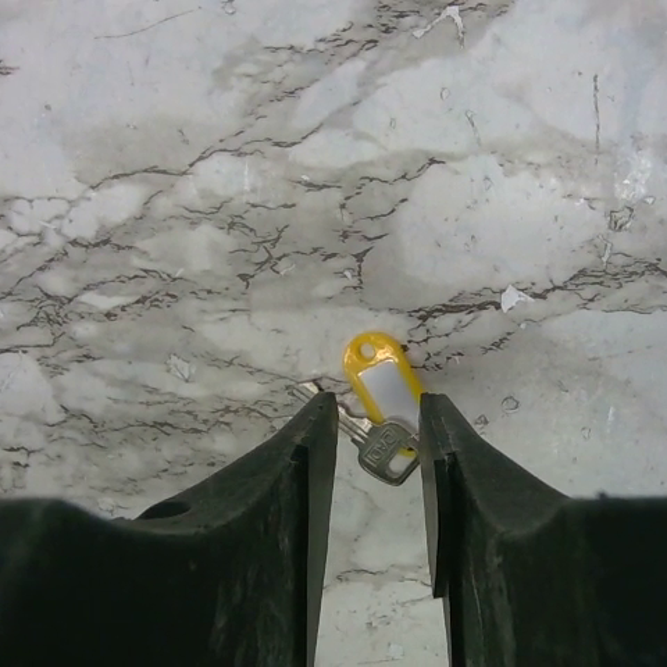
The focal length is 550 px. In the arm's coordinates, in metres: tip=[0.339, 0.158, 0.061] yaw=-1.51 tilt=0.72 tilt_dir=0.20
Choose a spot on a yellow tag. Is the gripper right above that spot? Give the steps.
Yellow tag: at (380, 374)
Spot straight below the gripper: (396, 367)
Error right in the picture ≈ -0.006 m
Error up in the picture ≈ -0.003 m
Picture right, in the arm's axes = (cos(yaw), sin(yaw)) = (cos(-1.51), sin(-1.51)) = (0.061, -0.998)
Picture up, in the arm's axes = (-sin(yaw), cos(yaw)) = (0.998, 0.061)
Move = error right × picture right + error up × picture up = -0.006 × (0.061, -0.998) + (-0.003) × (0.998, 0.061) = (-0.003, 0.006) m
Target = tip + move = (0.339, 0.158) + (-0.003, 0.006) = (0.336, 0.164) m
Distance to move = √((-0.003)² + 0.006²) = 0.007 m
Lined up (within 0.02 m)? 0.007 < 0.02, so yes
